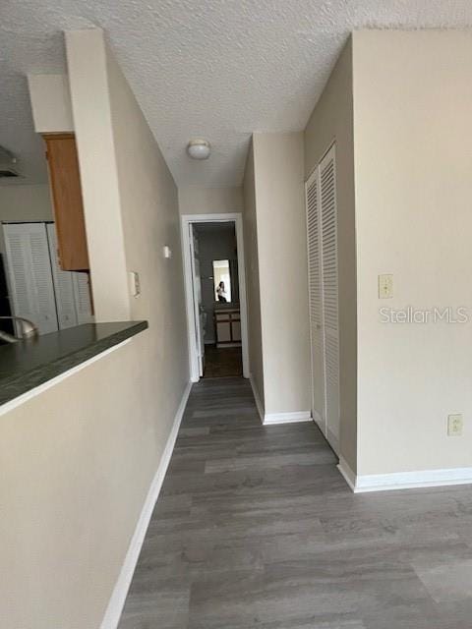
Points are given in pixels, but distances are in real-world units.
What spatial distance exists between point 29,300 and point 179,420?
221 cm

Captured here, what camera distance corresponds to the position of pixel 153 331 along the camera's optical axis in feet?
6.34

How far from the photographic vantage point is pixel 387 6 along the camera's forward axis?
4.12 ft

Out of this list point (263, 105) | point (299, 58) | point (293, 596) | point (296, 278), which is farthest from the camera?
point (296, 278)

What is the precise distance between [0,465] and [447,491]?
6.87 ft

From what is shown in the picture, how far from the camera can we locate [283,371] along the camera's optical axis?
2.44 meters

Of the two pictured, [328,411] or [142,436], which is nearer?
[142,436]

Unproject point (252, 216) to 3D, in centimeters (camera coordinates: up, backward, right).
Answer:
(88, -253, 15)

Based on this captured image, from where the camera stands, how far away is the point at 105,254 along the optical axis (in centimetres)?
136

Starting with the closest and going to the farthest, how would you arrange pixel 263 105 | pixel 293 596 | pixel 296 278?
pixel 293 596 → pixel 263 105 → pixel 296 278

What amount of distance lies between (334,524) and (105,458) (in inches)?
46.0

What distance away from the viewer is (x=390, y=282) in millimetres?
1516

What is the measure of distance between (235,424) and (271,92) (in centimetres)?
248

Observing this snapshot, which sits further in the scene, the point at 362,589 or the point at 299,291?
the point at 299,291

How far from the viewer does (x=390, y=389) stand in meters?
1.57

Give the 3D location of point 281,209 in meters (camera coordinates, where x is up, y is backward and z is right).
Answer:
(0.85, -2.28, 0.37)

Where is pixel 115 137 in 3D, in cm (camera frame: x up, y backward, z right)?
(85, -134, -58)

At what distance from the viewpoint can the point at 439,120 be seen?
1452 mm

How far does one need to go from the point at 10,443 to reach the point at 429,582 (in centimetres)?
159

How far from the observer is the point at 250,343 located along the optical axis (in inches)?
141

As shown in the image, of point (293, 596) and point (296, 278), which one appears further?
point (296, 278)

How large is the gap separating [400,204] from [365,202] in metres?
0.20

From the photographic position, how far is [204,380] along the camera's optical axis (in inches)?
145
